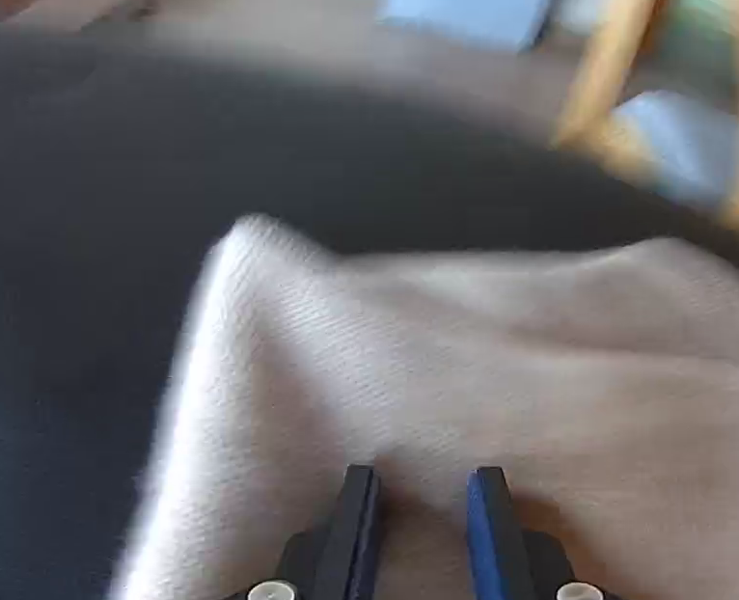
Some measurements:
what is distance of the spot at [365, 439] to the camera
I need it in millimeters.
126

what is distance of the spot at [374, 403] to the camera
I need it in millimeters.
131

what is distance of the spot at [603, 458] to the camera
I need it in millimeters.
128

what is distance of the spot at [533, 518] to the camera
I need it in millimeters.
118

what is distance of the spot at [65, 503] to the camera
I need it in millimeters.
124

